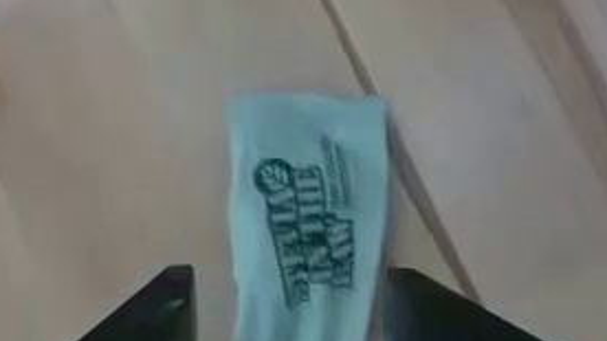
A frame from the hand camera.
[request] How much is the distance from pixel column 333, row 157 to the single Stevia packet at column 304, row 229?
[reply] roughly 1.7 centimetres
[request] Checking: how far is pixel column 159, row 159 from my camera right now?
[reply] Approximately 15.9 centimetres.
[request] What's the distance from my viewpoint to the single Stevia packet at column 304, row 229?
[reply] Close to 15.1 centimetres.
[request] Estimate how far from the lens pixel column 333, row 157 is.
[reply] 15.4 centimetres.
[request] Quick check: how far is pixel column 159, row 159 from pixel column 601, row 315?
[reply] Around 9.9 centimetres.
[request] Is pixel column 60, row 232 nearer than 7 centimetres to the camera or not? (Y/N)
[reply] N
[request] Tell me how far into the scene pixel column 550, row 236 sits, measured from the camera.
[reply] Maybe 15.5 centimetres.
